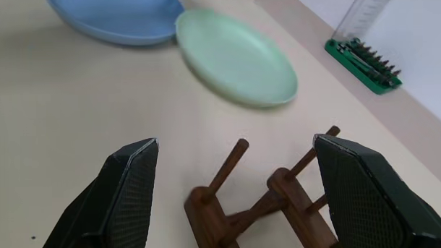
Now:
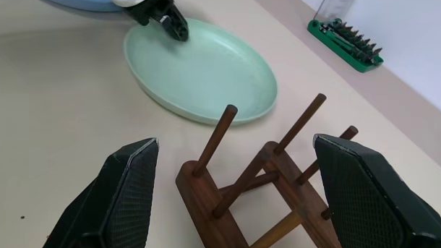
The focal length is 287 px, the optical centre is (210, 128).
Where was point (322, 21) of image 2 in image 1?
[340, 40]
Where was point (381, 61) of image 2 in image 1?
[399, 83]
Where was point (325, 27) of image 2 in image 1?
[343, 47]
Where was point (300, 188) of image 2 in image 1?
[310, 218]
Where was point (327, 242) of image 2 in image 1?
out of view
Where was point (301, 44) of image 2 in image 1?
[318, 64]
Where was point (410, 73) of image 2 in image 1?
[430, 97]
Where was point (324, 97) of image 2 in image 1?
[338, 130]
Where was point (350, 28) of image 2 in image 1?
[369, 48]
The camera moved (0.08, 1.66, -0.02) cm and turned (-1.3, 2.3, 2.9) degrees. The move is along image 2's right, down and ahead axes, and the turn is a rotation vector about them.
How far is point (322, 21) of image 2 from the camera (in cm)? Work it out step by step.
Same point in image 1: (340, 40)
Lens distortion: small
With the camera's turn undone = (340, 40) rotated by (1.3, -2.3, -2.9) degrees = (323, 28)
Parallax in y = 28 - 21 = 7 px, too small to triangulate
Depth by eye ≈ 62.8 cm
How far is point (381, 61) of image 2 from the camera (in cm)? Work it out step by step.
Same point in image 1: (399, 83)
Lens distortion: small
With the camera's turn undone = (399, 83) rotated by (1.3, -2.3, -2.9) degrees = (381, 68)
Parallax in y = 68 - 61 = 7 px, too small to triangulate
Depth by eye ≈ 60.4 cm
